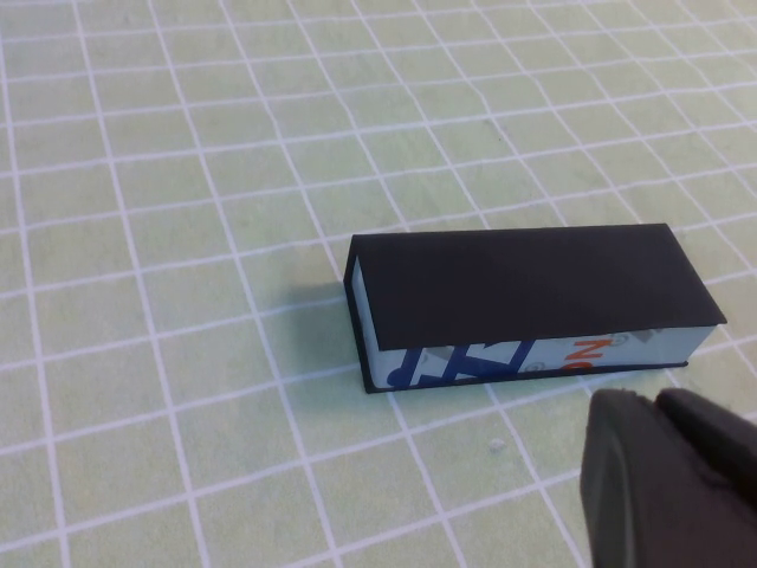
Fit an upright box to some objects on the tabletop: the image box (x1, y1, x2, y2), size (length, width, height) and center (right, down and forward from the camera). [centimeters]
- black rectangular box: [344, 225, 726, 392]; [16.7, 6.6, 4.3]; [7.1, 1.2, 35.4] cm

